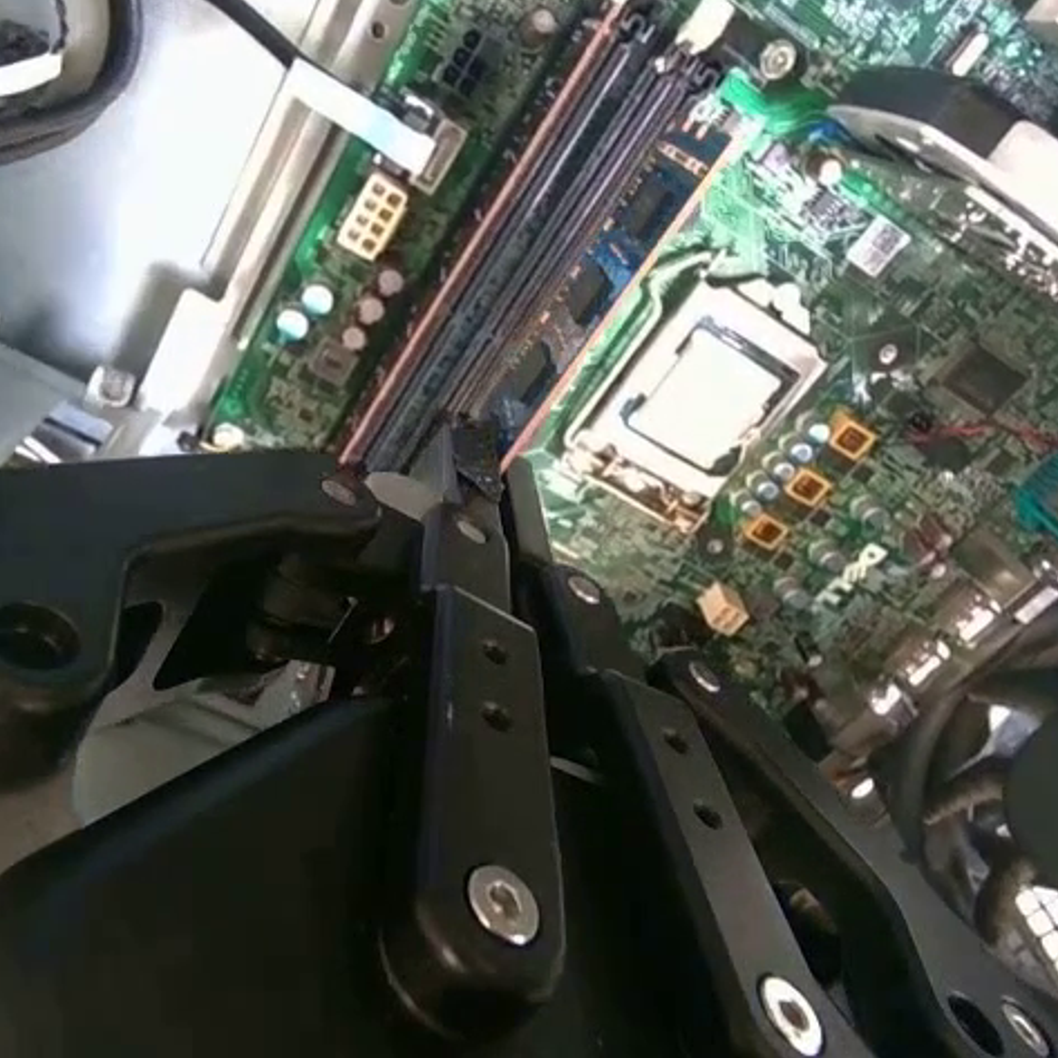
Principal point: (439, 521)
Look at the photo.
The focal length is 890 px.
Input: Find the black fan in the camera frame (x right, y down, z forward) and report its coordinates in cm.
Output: (14.6, 6.7, 21.3)
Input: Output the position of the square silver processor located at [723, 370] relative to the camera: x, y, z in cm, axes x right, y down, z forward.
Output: (7.8, -4.3, 24.4)
